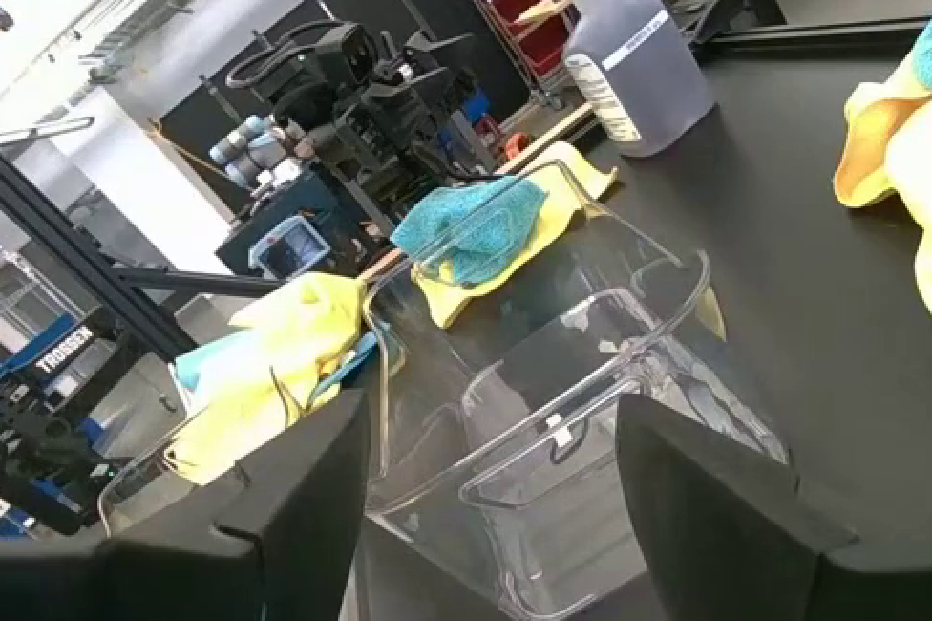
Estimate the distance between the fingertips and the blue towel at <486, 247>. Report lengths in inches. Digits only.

11.2

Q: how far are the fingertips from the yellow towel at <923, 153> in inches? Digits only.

12.2

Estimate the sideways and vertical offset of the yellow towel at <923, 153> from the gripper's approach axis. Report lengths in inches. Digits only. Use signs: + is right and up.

(8.9, 0.9)

